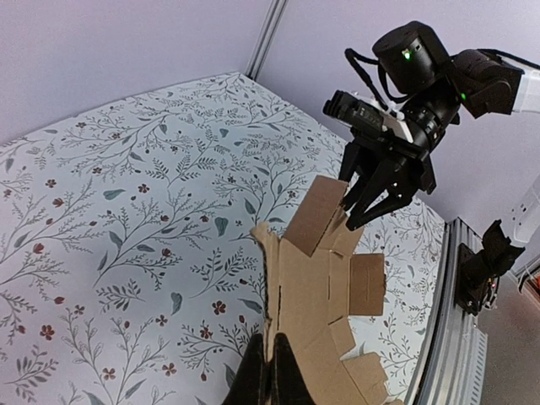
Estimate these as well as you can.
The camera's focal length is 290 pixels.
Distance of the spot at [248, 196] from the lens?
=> 45.3 centimetres
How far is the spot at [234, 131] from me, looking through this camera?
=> 56.3 centimetres
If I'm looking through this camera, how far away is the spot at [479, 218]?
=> 64.5 centimetres
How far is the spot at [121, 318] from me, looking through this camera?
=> 26.1 centimetres
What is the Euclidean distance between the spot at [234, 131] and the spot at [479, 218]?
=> 68.5 centimetres
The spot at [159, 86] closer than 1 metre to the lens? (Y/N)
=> Y
